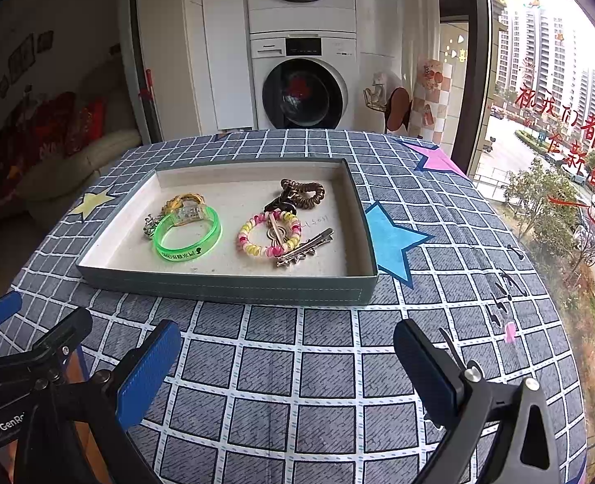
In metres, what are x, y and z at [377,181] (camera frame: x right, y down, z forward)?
(0.118, -0.089, 0.352)

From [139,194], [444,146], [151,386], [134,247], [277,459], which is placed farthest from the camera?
[444,146]

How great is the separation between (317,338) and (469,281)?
0.165 meters

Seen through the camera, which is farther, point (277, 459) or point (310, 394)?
point (310, 394)

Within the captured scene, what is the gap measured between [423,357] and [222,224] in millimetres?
246

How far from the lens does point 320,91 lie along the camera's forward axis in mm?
1151

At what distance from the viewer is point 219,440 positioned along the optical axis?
0.392 feet

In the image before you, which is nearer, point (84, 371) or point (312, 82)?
point (84, 371)

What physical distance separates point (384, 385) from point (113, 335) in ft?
0.736

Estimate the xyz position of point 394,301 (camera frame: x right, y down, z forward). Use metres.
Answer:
(0.082, 0.050, 0.200)

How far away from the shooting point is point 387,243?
0.255 metres

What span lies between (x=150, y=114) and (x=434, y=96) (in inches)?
53.80

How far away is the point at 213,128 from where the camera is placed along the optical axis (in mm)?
1387

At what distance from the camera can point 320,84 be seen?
1.126 meters

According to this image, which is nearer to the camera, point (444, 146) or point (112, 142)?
point (112, 142)

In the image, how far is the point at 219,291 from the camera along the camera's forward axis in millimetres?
190

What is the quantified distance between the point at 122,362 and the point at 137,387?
0.011 metres

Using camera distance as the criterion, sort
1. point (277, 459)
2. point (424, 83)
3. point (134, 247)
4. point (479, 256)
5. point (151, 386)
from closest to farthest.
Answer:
point (151, 386)
point (277, 459)
point (479, 256)
point (134, 247)
point (424, 83)

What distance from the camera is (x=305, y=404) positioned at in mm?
141

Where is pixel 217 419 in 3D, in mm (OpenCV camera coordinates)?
(-51, 116, 130)

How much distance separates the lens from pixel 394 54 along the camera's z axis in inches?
44.23

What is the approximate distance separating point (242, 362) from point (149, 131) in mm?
1417

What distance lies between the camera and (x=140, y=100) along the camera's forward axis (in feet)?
3.302
